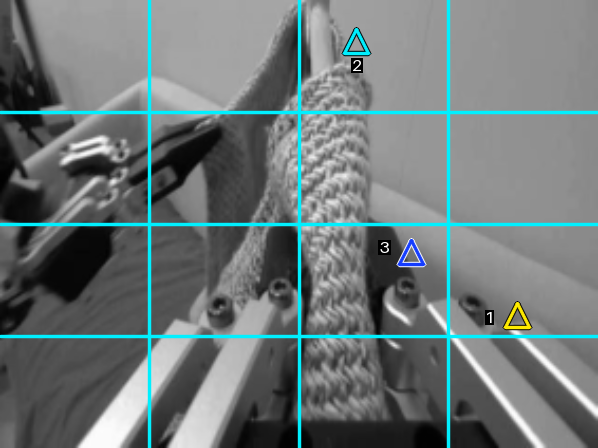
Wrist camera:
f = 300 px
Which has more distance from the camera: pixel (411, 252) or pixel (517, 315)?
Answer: Pixel (411, 252).
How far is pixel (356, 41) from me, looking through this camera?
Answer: Roughly 71.4 cm.
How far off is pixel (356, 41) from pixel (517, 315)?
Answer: Roughly 53.7 cm.
